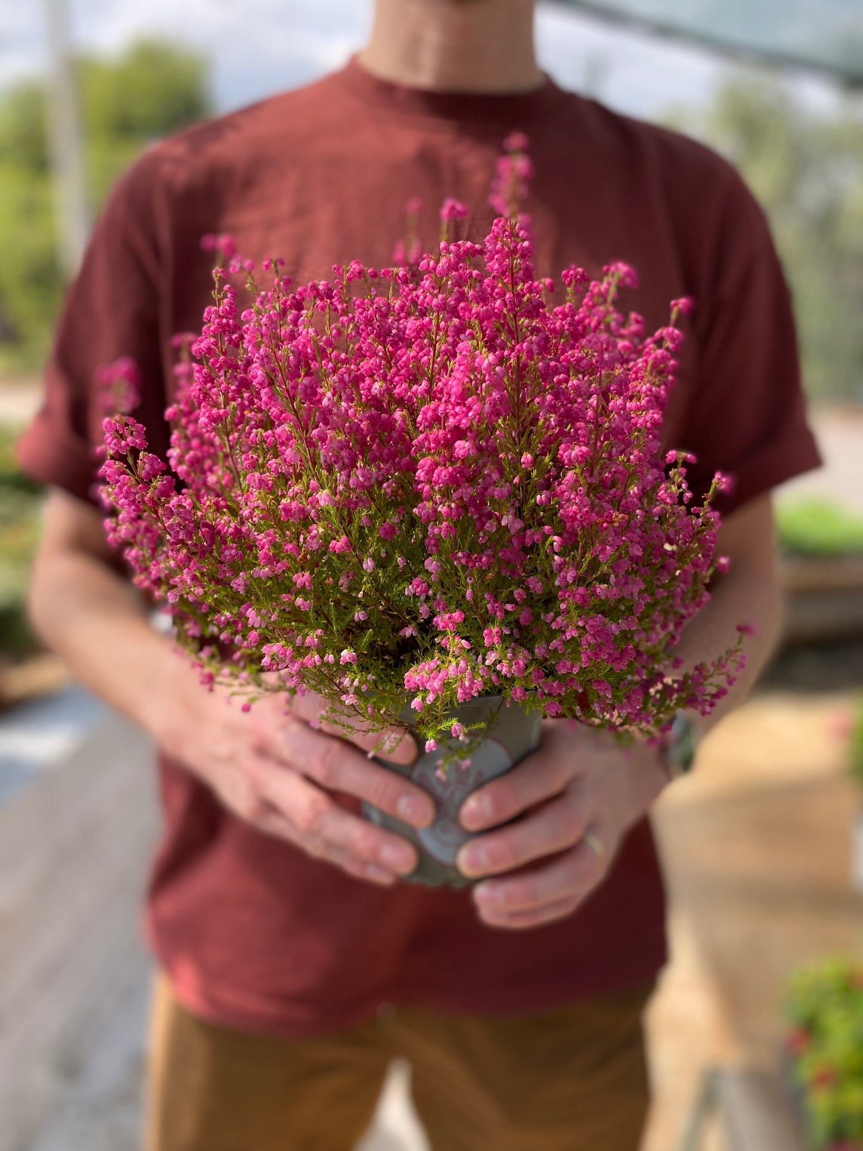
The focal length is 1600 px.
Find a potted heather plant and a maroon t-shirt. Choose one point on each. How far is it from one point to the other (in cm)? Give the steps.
Potted heather plant: pixel (430, 505), depth ≈ 75.1 cm
Maroon t-shirt: pixel (316, 221), depth ≈ 101.7 cm
Offset across the image ≈ 20.6 cm
Depth offset = 101.7 - 75.1 = 26.6 cm
Straight-line distance = √(offset across the image² + depth offset²) = √(20.6² + 26.6²) = 33.6 cm
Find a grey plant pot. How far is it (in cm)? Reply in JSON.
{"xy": [459, 785], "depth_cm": 92.1}
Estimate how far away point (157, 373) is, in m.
1.068
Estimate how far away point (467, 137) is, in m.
1.039
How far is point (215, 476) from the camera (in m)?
0.816
